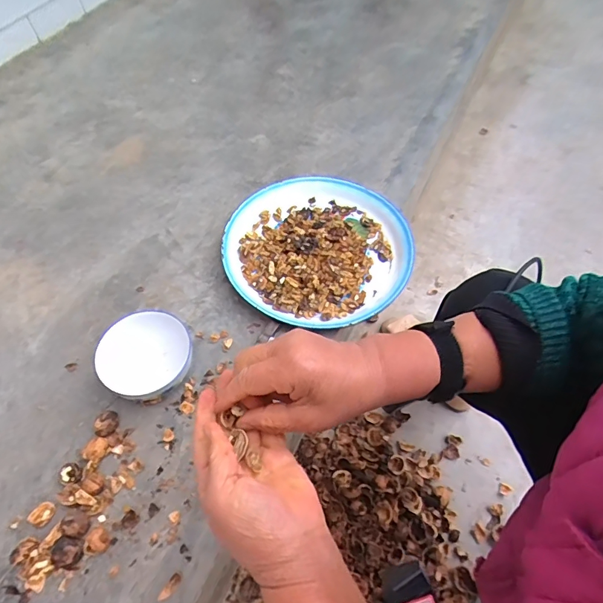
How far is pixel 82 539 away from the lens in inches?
21.79

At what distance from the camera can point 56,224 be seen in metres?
0.903

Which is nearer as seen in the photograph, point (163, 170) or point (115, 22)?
point (163, 170)

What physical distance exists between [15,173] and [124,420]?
0.718 m

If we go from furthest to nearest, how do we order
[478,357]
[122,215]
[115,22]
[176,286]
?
[115,22] > [122,215] > [176,286] > [478,357]

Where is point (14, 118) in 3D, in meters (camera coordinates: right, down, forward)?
(-0.760, -0.484, 1.129)

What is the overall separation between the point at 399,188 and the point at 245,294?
1.465 ft

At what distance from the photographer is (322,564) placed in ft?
0.926

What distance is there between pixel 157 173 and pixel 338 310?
0.545 meters

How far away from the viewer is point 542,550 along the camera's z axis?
22.7 centimetres

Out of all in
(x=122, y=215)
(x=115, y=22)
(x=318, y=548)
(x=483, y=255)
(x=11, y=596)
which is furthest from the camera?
(x=115, y=22)

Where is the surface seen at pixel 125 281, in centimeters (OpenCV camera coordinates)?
(-33.2, -3.8, 80.6)

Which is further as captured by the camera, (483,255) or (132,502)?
(483,255)

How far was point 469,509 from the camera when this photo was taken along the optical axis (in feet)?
2.538

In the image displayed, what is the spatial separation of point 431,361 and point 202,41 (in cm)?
142.0

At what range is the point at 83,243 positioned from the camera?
862mm

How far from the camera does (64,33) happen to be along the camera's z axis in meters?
1.363

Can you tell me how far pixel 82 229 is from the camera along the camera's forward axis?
2.920ft

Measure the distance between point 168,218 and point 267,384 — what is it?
2.150ft

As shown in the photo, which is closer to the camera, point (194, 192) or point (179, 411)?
point (179, 411)

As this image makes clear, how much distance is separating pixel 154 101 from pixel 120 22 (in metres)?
0.544

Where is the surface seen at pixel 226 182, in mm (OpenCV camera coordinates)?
(-168, -265, 953)

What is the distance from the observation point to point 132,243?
852mm
